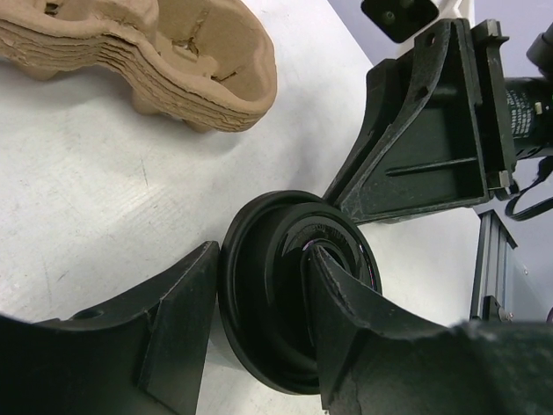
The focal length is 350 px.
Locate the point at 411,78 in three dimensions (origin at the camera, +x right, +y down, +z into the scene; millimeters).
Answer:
(74, -71, 190)

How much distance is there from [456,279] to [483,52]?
1.115ft

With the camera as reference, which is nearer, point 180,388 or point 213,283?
point 180,388

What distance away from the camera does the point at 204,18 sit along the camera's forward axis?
23.8 centimetres

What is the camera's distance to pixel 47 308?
161 millimetres

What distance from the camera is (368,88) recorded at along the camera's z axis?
0.734 ft

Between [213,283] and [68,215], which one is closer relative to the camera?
[213,283]

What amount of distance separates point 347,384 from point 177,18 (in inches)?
9.63

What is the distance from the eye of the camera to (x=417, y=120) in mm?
180

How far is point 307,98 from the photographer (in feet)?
1.167

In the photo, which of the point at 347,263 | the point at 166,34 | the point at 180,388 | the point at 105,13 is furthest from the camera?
the point at 166,34

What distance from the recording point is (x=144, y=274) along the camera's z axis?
195 mm

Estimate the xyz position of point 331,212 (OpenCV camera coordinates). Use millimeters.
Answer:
(24, 2, 150)

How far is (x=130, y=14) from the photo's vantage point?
17.8 centimetres

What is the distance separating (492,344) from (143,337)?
5.9cm

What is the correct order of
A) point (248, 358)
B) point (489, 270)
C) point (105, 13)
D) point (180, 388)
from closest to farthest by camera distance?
point (180, 388) → point (248, 358) → point (105, 13) → point (489, 270)

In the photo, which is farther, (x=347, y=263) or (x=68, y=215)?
(x=68, y=215)

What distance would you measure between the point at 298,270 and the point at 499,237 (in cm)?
60.5

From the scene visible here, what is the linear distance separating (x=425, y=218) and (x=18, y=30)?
42.9 cm

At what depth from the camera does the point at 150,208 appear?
8.29 inches

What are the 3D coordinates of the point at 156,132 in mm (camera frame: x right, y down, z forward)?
(-80, -50, 230)

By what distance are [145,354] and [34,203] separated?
145mm

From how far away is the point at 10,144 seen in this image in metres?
0.173
